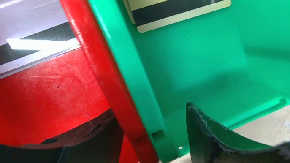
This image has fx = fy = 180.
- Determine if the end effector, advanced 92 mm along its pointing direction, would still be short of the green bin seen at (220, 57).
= no
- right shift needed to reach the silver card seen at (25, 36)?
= no
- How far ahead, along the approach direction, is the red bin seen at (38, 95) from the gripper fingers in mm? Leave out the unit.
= 11
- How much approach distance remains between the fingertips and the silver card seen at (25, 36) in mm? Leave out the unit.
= 38
